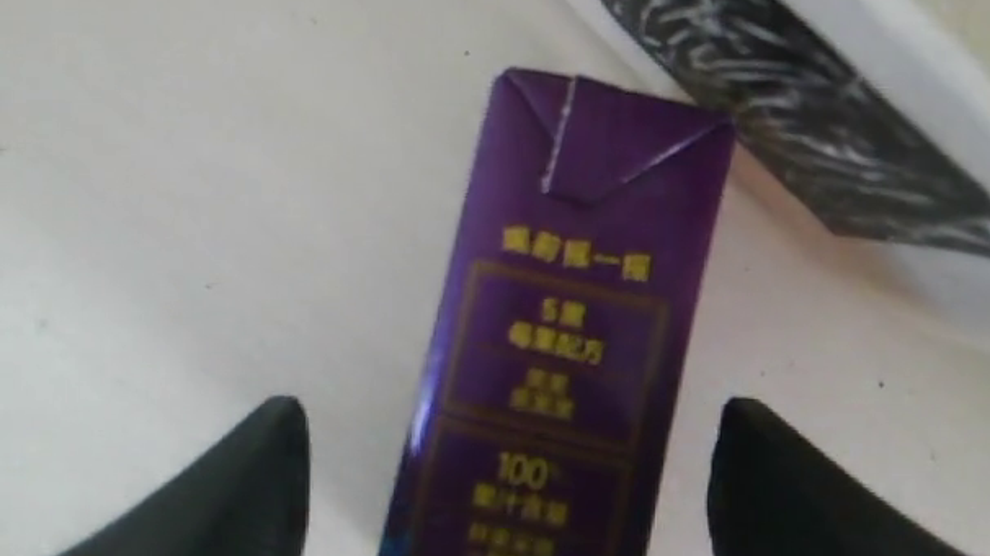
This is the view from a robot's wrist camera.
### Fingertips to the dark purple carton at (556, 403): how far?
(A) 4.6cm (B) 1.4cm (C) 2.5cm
C

